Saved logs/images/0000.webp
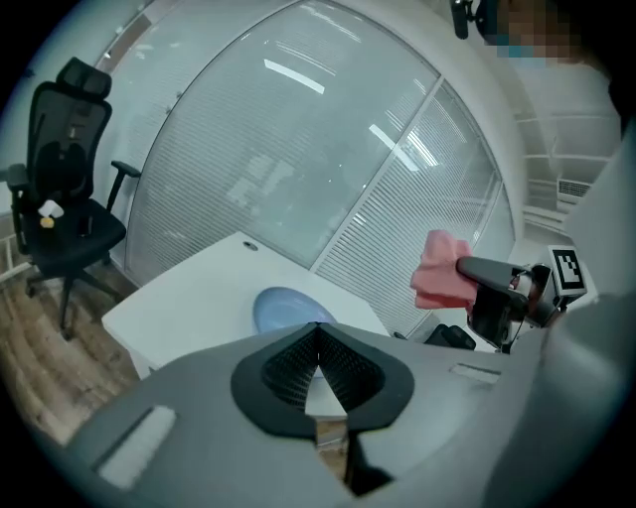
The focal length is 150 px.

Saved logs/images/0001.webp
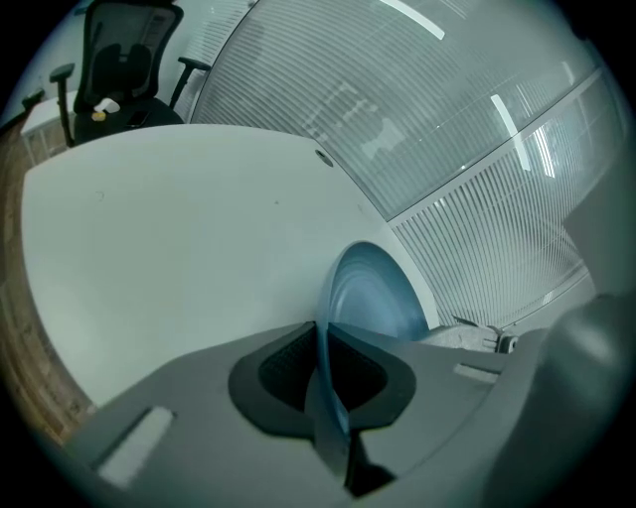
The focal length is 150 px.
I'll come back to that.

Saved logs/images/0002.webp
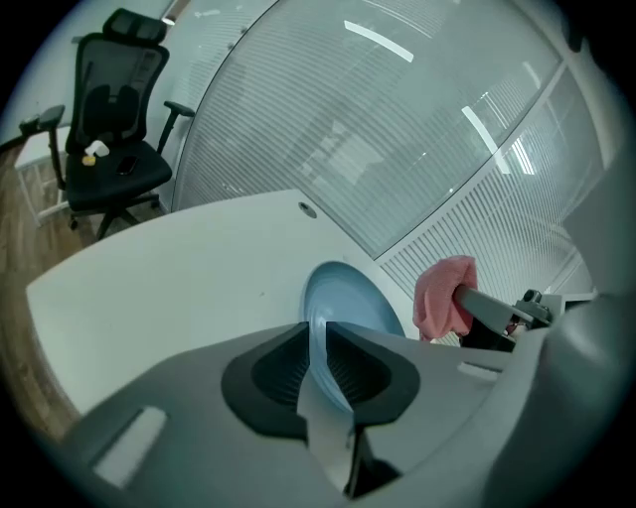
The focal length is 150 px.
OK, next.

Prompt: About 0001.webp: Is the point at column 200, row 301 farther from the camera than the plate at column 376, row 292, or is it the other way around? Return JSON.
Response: {"result": "plate at column 376, row 292"}

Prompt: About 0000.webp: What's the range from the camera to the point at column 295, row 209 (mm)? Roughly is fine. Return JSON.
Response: {"result_mm": 672}

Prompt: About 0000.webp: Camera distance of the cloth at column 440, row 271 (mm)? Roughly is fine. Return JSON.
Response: {"result_mm": 174}

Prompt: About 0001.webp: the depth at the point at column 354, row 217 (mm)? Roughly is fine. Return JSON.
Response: {"result_mm": 308}

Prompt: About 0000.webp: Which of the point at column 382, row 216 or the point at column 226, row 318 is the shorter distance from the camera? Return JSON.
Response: {"result": "point at column 226, row 318"}

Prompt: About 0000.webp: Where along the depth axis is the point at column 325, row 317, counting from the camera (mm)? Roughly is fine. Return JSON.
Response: {"result_mm": 409}

